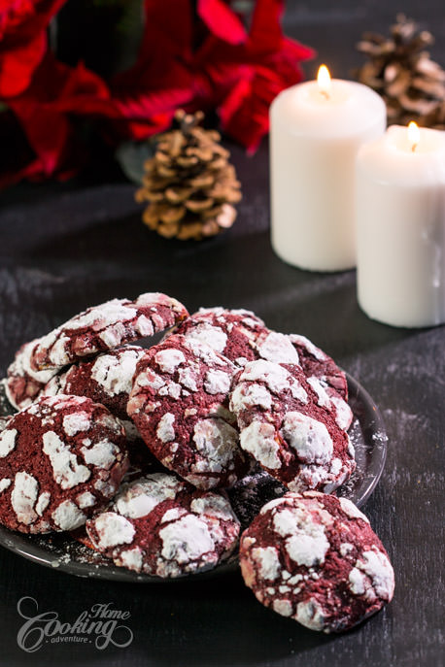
### does the pine cone at pixel (189, 183) exceed 170 centimeters in distance from the camera
Write 1 for yes and 0 for no.
0

### Find the depth of the short white pillar candle at pixel (319, 169). Reply in plain English.
Estimated at 68.2 centimeters.

### If I'm looking through this camera, how far away is the round cookie at pixel (106, 329)? Reply in plain English.
Approximately 55.3 centimeters.

### distance camera the spot at (98, 384)
Reply in plain English.
55.2 centimeters or so.

### Report the point-to-point distance between the spot at (386, 148) and the short white pillar candle at pixel (319, 169). Reply in plain English.
~4.1 centimeters

